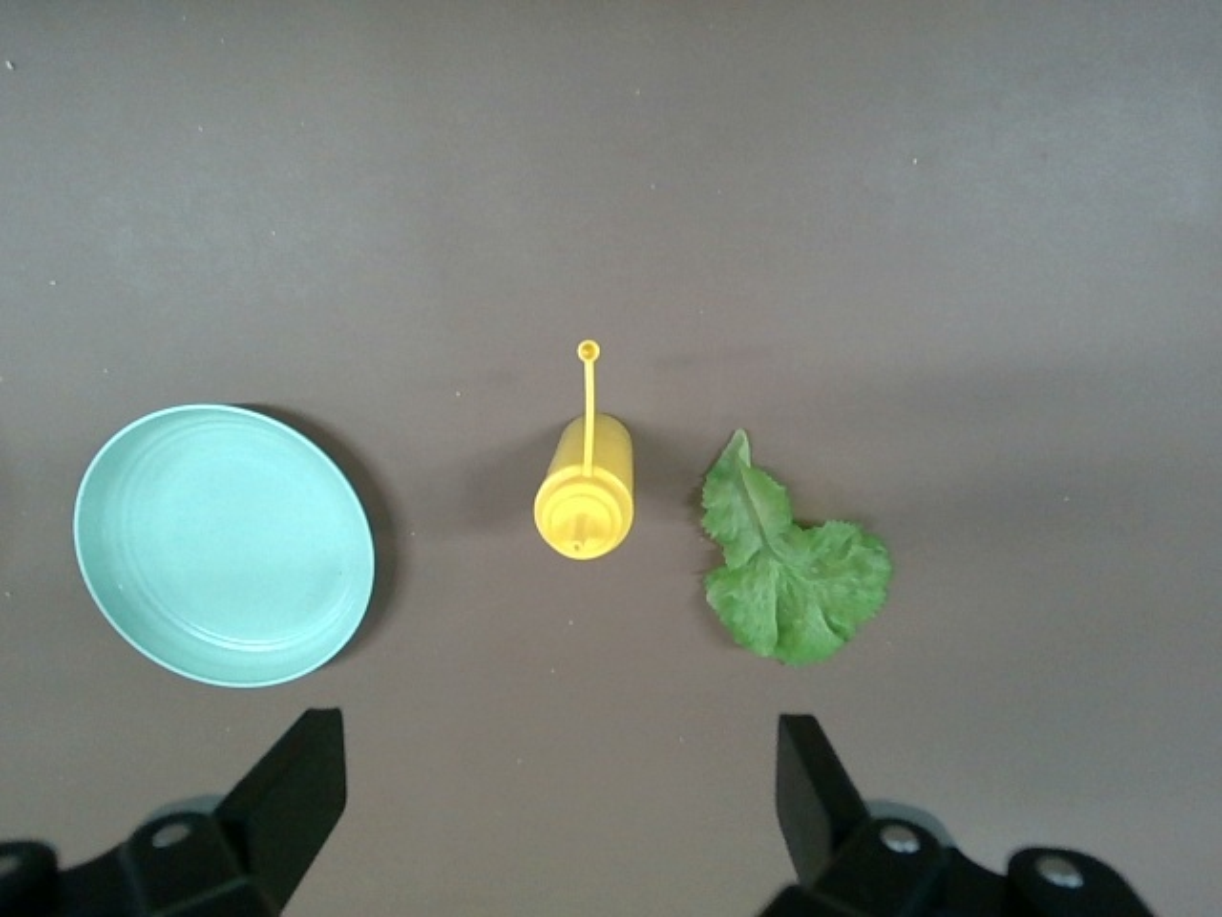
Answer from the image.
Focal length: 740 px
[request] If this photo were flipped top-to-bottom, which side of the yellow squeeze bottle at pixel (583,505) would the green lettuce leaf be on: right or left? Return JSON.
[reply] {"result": "right"}
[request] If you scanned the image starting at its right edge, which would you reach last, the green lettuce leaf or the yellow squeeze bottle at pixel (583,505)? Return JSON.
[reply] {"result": "the yellow squeeze bottle"}
